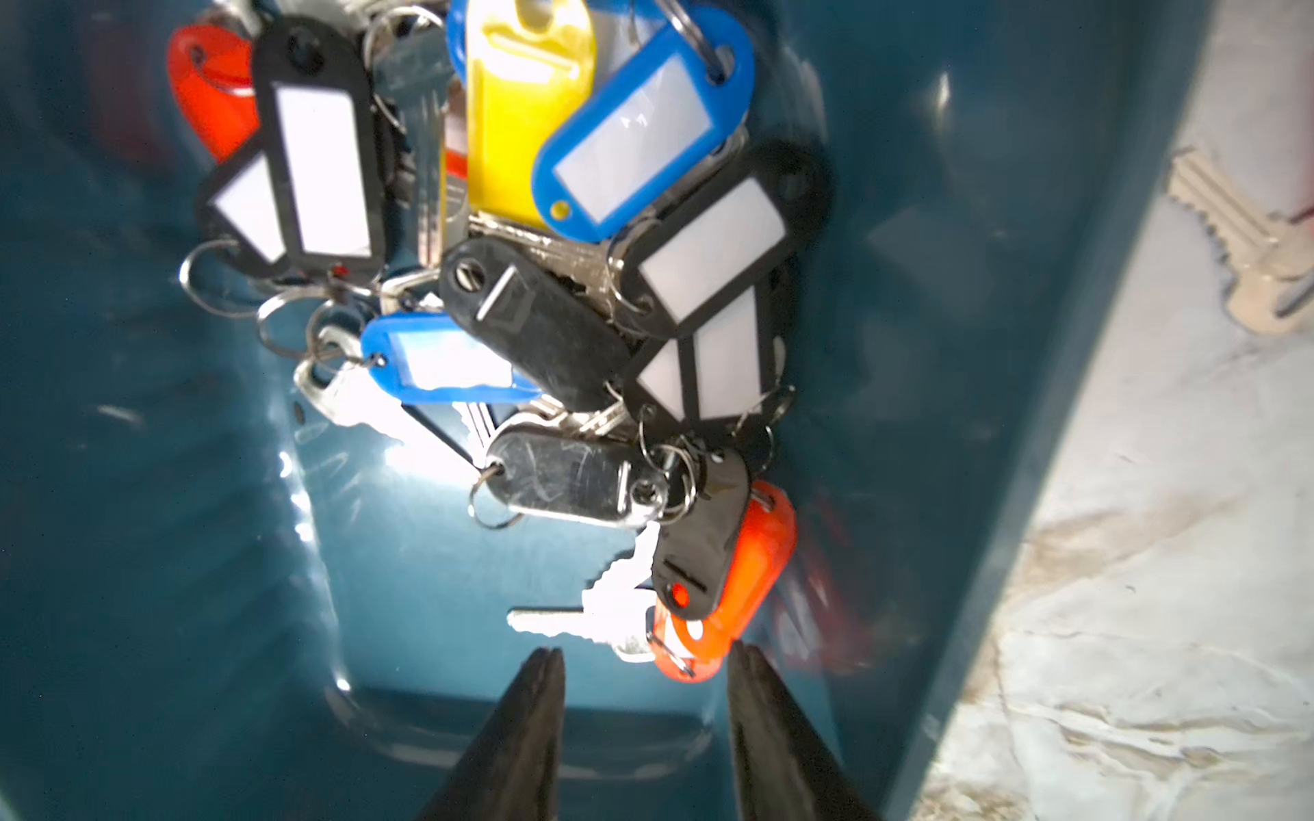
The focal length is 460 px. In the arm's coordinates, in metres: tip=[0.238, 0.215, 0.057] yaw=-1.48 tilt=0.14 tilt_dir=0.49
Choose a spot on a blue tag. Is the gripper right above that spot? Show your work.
Blue tag: pixel (659, 118)
Going straight down, the gripper lands at: (658, 559)
Error right in the picture ≈ -0.001 m
Error up in the picture ≈ 0.099 m
Picture right, in the arm's axes = (cos(yaw), sin(yaw)) = (cos(-1.48), sin(-1.48)) = (0.091, -0.996)
Picture up, in the arm's axes = (-sin(yaw), cos(yaw)) = (0.996, 0.091)
Move = error right · picture right + error up · picture up = -0.001 · (0.091, -0.996) + 0.099 · (0.996, 0.091) = (0.099, 0.010) m
Target = tip + move = (0.238, 0.215) + (0.099, 0.010) = (0.337, 0.225) m
Length of the move = √(0.099² + 0.010²) = 0.100 m
Lined up (within 0.02 m)? 0.100 ≥ 0.02, so no
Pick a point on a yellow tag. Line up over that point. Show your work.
Yellow tag: pixel (531, 55)
Going straight down, the gripper lands at: (658, 559)
Error right in the picture ≈ -0.023 m
Error up in the picture ≈ 0.107 m
Picture right, in the arm's axes = (cos(yaw), sin(yaw)) = (cos(-1.48), sin(-1.48)) = (0.091, -0.996)
Picture up, in the arm's axes = (-sin(yaw), cos(yaw)) = (0.996, 0.091)
Move = error right · picture right + error up · picture up = -0.023 · (0.091, -0.996) + 0.107 · (0.996, 0.091) = (0.104, 0.033) m
Target = tip + move = (0.238, 0.215) + (0.104, 0.033) = (0.342, 0.248) m
Length of the move = √(0.104² + 0.033²) = 0.109 m
Lined up already (within 0.02 m)? 0.109 ≥ 0.02, so no
